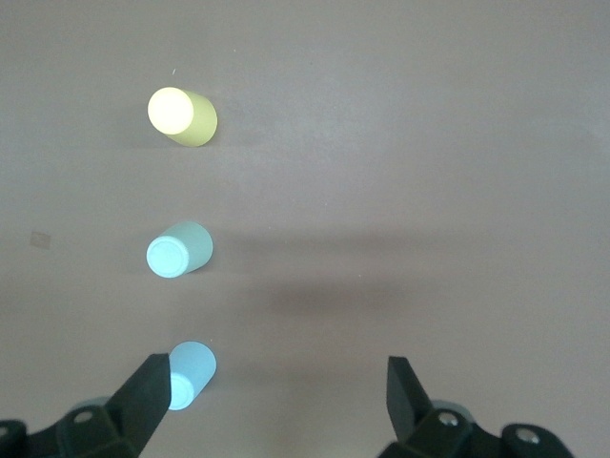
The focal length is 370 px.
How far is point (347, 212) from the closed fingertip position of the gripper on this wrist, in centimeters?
40.4

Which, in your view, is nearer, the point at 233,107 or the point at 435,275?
the point at 233,107

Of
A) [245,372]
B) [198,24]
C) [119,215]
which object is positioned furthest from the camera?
[245,372]

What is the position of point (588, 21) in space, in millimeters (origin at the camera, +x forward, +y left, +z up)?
(509, -390, 290)

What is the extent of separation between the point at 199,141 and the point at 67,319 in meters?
0.358

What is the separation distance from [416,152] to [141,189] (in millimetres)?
412

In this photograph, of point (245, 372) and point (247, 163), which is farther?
point (245, 372)

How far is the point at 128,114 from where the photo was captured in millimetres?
533

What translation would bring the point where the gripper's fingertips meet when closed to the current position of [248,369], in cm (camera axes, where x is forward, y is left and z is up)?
(42.9, 8.4, -16.5)

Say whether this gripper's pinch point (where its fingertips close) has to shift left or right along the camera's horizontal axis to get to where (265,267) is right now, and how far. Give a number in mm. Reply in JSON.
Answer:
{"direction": "left", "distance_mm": 53}

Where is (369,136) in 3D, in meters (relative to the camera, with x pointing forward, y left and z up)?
(0.535, -0.090, 0.136)

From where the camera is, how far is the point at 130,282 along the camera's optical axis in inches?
22.54

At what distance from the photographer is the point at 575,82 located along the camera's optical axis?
1.709 feet

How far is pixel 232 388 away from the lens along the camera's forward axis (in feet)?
1.964

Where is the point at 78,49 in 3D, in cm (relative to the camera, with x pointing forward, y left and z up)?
(51.9, 32.5, 25.8)

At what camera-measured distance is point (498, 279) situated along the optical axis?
56.6 centimetres

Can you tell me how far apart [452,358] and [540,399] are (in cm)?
16.6

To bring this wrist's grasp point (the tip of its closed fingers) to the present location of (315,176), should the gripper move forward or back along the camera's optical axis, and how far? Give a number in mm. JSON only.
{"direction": "forward", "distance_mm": 380}

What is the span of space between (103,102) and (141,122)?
0.200ft

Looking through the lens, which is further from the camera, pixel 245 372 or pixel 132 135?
pixel 245 372

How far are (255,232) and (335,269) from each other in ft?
0.440

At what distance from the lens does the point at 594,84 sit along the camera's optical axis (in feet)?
1.709

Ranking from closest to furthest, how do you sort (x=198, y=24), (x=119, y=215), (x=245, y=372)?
1. (x=198, y=24)
2. (x=119, y=215)
3. (x=245, y=372)

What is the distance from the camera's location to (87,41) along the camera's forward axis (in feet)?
1.698

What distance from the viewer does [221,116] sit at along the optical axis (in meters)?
0.533

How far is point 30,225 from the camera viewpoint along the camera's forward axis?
0.559 m

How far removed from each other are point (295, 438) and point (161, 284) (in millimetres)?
337
